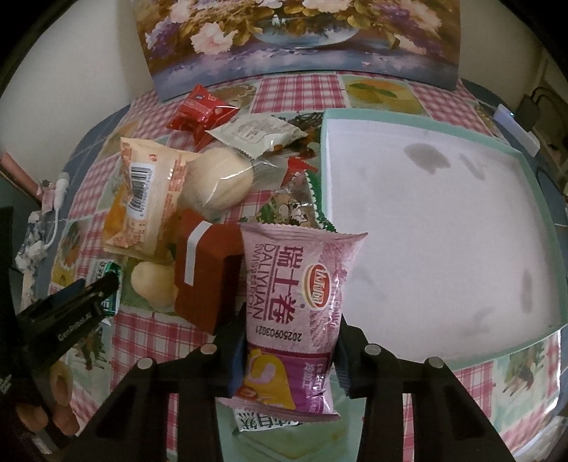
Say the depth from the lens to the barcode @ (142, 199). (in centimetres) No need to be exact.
13 cm
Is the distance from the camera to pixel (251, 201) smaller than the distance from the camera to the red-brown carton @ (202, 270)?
nope
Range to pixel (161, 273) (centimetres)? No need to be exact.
15 cm
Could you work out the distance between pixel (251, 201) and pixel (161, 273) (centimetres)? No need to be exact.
10 cm
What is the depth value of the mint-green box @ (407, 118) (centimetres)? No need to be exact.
17 cm
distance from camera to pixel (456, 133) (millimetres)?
169 mm
